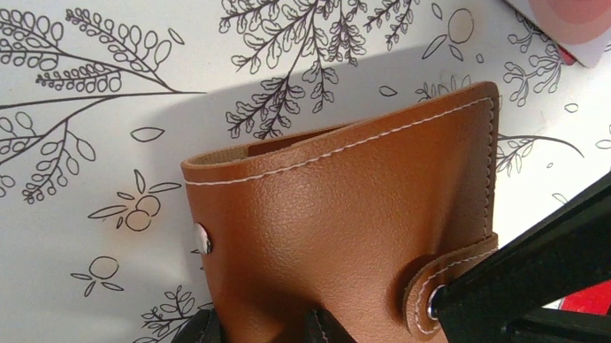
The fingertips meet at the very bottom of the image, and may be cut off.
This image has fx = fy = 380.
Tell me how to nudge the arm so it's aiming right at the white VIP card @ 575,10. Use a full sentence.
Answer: In its own frame, the gripper should go toward the white VIP card @ 575,10 by 9.2 cm to the right and 7.3 cm up.
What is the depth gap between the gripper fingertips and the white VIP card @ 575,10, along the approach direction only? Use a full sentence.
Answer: Only counting the approach direction, the white VIP card @ 575,10 is forward of the fingertip plane by 5.5 cm.
